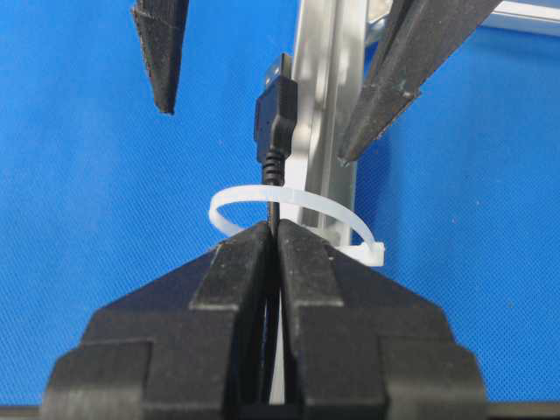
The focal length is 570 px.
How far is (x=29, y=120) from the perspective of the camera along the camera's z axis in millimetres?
252

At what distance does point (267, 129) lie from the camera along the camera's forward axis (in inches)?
6.69

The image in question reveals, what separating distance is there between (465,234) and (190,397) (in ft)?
0.642

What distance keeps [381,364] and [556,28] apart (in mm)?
242

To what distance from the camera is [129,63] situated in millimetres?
267

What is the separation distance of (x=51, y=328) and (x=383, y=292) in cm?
16.3

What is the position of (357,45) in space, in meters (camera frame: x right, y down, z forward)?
(0.034, -0.072, 0.236)

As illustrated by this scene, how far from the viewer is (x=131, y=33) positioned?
0.274 meters

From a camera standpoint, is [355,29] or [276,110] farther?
[355,29]

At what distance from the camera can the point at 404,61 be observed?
0.111 meters

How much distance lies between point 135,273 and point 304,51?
0.114 meters

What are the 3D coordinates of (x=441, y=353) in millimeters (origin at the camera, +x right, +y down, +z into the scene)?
(21, 17, 72)

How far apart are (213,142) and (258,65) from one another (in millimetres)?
47

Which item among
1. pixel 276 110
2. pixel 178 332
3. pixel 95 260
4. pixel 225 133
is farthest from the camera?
pixel 225 133

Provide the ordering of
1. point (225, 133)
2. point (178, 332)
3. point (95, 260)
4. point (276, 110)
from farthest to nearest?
point (225, 133)
point (95, 260)
point (276, 110)
point (178, 332)

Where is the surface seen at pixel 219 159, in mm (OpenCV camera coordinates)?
(-25, -26, 248)

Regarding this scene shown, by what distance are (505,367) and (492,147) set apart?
0.318ft

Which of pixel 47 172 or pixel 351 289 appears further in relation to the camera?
pixel 47 172

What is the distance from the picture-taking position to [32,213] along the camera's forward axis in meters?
0.234

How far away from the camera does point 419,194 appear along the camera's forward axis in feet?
0.800

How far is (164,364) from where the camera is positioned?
69 mm

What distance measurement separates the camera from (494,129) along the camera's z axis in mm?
259

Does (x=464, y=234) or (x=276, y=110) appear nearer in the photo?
(x=276, y=110)
